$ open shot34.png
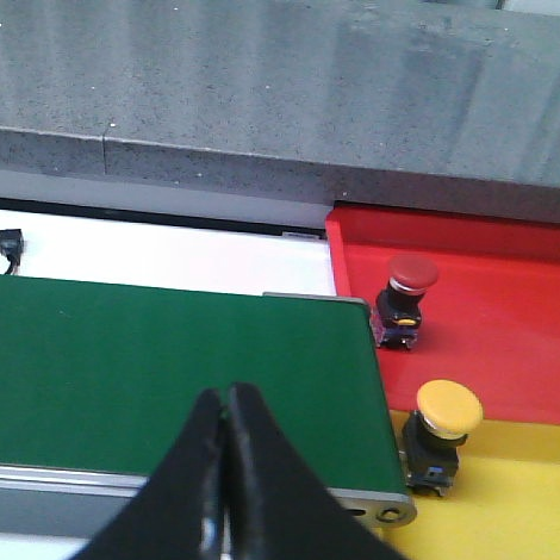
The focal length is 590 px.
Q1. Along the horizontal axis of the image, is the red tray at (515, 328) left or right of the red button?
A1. right

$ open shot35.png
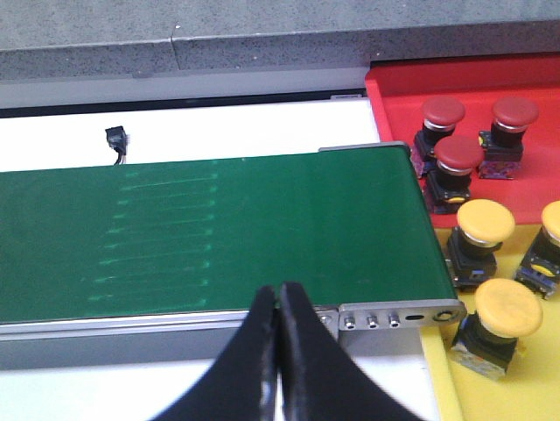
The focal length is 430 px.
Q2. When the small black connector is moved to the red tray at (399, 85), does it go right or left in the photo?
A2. right

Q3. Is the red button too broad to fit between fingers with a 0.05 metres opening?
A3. no

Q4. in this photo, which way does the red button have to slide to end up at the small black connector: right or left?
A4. left

